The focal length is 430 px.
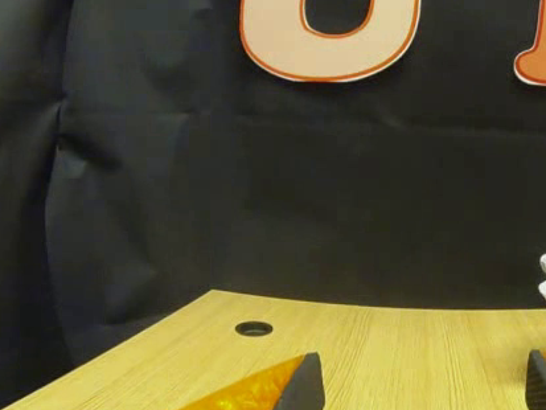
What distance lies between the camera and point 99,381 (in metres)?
0.478

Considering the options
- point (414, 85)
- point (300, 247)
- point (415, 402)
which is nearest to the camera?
point (415, 402)

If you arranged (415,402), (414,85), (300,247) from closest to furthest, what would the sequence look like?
(415,402) → (414,85) → (300,247)

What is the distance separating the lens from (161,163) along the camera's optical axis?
70.4 centimetres

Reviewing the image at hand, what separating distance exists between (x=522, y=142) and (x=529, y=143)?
11 mm

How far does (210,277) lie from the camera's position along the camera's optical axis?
0.784 meters

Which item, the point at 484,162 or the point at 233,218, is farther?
the point at 233,218

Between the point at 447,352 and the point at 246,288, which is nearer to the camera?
the point at 447,352

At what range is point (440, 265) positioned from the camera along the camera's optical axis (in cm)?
62.9

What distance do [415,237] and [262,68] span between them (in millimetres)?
380

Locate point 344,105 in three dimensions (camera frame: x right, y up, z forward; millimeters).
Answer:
(99, 164, 593)

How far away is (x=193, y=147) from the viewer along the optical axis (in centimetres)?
70.6

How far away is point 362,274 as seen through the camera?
2.229ft

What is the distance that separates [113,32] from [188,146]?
0.835ft

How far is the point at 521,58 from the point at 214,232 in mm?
589

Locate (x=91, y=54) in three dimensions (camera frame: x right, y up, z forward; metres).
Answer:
(-0.312, 0.252, 0.602)

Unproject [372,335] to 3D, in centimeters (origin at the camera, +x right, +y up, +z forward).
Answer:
(13.8, -22.5, 60.1)

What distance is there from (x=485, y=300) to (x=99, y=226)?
66.7 centimetres

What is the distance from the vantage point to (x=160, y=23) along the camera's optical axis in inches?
25.29

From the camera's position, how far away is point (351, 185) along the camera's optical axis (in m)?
0.633

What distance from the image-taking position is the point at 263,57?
0.608 meters

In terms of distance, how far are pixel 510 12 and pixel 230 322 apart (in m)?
0.684

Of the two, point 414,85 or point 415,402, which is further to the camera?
point 414,85
